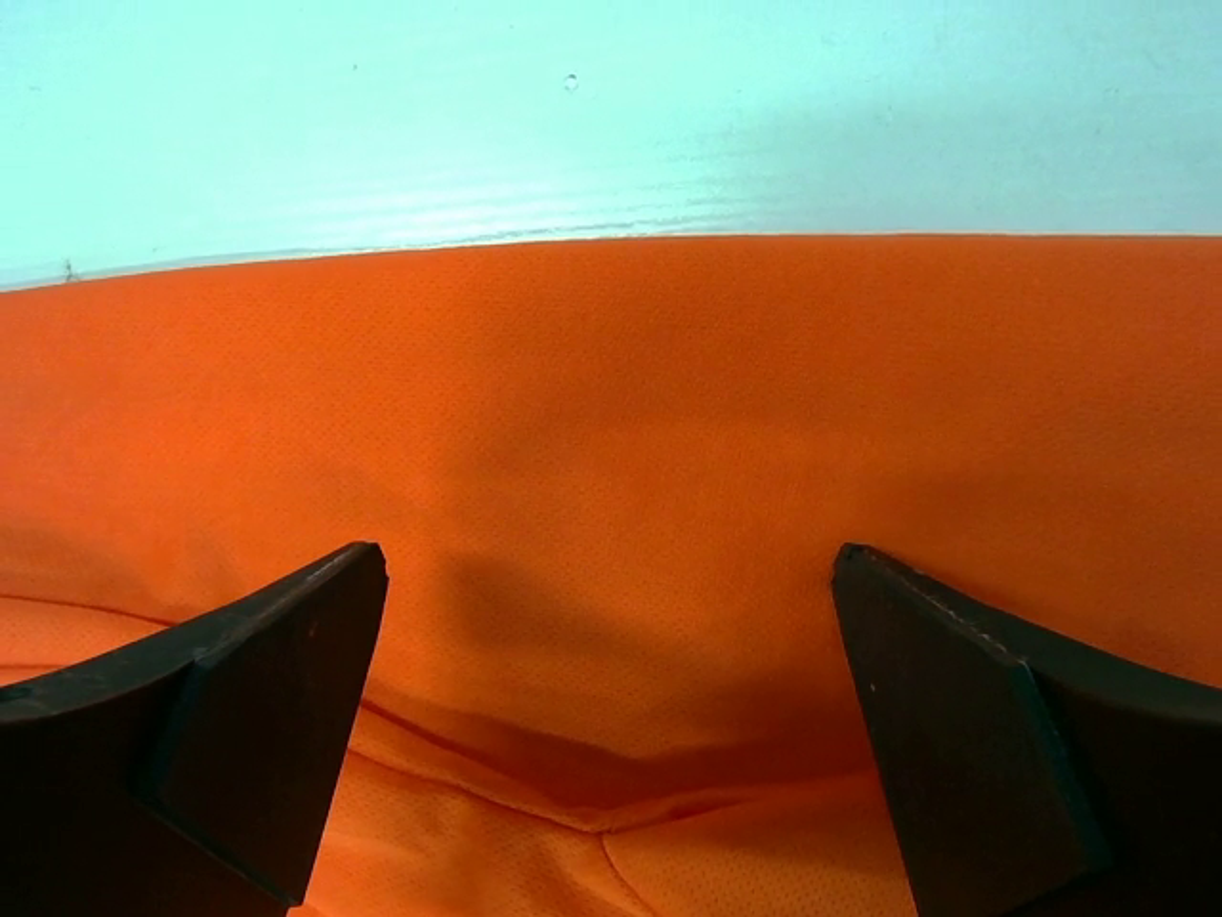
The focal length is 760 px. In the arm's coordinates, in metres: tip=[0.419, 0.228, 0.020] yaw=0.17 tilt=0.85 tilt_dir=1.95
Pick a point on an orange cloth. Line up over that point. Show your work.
Orange cloth: pixel (608, 453)
Where the gripper would land: (609, 557)
Offset right in the image ≈ 0.000 m
Offset up in the image ≈ 0.021 m
Image right, in the arm's axes = (cos(yaw), sin(yaw)) = (cos(0.17), sin(0.17)) = (0.986, 0.169)
Image up, in the arm's axes = (-sin(yaw), cos(yaw)) = (-0.169, 0.986)
Move = offset right × image right + offset up × image up = 0.000 × (0.986, 0.169) + 0.021 × (-0.169, 0.986) = (-0.004, 0.021) m
Goal = tip + move = (0.419, 0.228) + (-0.004, 0.021) = (0.415, 0.249) m
Length of the move = √((-0.004)² + 0.021²) = 0.021 m
Lined up to begin with (within 0.02 m)? 0.021 ≥ 0.02, so no
